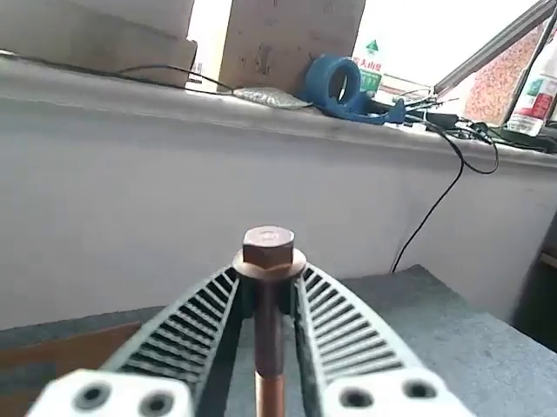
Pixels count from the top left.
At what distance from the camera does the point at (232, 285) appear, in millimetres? 112 millimetres
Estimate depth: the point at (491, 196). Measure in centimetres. 80.7 centimetres
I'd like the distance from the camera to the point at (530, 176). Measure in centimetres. 86.4 centimetres
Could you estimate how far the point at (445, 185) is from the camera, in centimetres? 72.8 centimetres
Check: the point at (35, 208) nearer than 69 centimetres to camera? yes
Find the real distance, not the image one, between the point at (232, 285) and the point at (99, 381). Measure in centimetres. 4.9 centimetres
